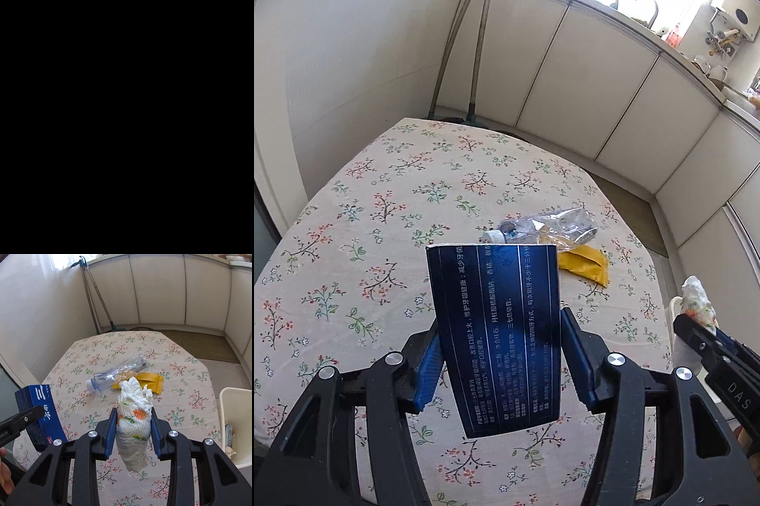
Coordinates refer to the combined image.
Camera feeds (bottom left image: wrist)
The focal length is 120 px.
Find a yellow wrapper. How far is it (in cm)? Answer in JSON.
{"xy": [151, 380], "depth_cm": 30.7}
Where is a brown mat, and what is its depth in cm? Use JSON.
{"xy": [199, 345], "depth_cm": 81.5}
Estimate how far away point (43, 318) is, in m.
0.454
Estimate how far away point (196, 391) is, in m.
0.280
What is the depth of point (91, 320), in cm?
89.5
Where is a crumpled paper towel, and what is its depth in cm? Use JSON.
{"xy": [133, 424], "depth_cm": 9.7}
